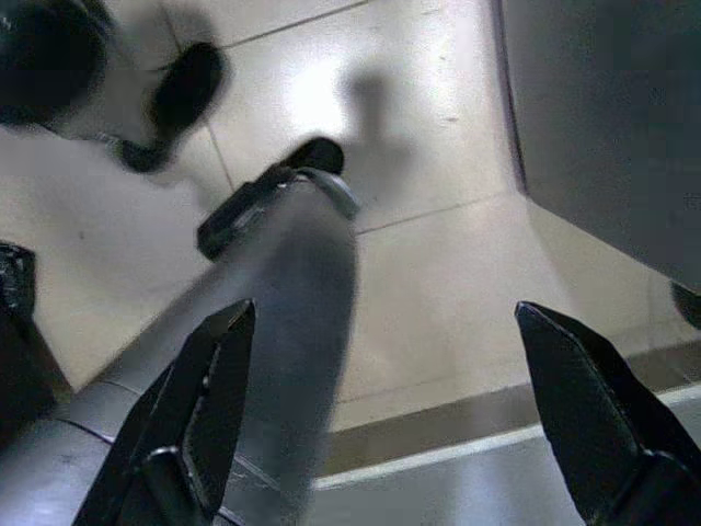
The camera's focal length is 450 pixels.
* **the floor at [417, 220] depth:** 0.65 m
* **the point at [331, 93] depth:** 0.59 m
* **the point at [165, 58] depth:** 0.58 m
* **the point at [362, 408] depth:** 0.76 m
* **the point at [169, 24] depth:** 0.57 m
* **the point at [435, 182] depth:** 0.63 m
